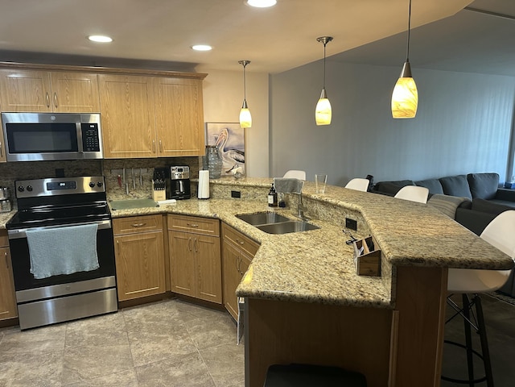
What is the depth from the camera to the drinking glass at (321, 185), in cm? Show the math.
Edge pixels: (321, 174), (321, 193)
True span across the line of sight ≈ 16.3 cm
Span in pixels = 193 − 174 = 19 px
Focal length ≈ 360 px
Depth = focal length × true span / span in pixels = 360 × 16.3 / 19 = 308.8 cm
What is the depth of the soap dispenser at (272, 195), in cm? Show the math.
Edge pixels: (272, 183), (272, 207)
True span across the line of sight ≈ 22.2 cm
Span in pixels = 207 − 183 = 24 px
Depth = focal length × true span / span in pixels = 360 × 22.2 / 24 = 333.0 cm
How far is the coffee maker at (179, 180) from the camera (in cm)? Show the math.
Edge pixels: (179, 165), (179, 199)
True span across the line of sight ≈ 35.6 cm
Span in pixels = 199 − 165 = 34 px
Depth = focal length × true span / span in pixels = 360 × 35.6 / 34 = 376.9 cm
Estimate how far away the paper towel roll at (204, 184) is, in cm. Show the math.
Edge pixels: (203, 170), (203, 199)
True span across the line of sight ≈ 30.3 cm
Span in pixels = 199 − 170 = 29 px
Depth = focal length × true span / span in pixels = 360 × 30.3 / 29 = 376.1 cm
